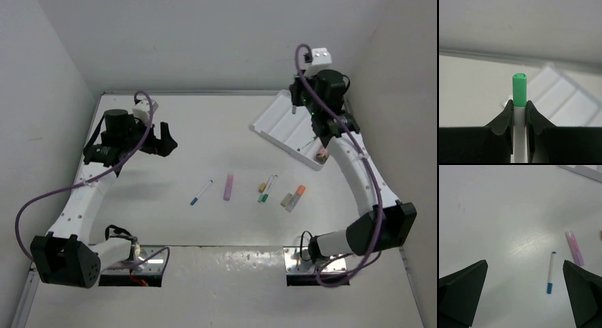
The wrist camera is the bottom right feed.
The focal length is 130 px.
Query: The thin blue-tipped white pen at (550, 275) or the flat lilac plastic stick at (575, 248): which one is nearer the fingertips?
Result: I'd say the thin blue-tipped white pen.
